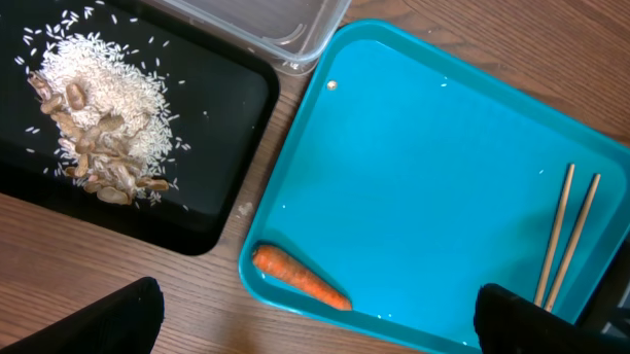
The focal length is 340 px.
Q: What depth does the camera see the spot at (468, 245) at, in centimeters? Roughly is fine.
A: 38 cm
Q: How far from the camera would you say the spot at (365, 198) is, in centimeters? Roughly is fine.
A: 35 cm
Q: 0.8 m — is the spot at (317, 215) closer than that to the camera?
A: yep
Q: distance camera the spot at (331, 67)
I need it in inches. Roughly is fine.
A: 13 in
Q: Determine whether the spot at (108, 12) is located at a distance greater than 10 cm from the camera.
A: yep
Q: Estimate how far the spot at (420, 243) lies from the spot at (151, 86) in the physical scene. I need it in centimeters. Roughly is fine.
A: 31 cm
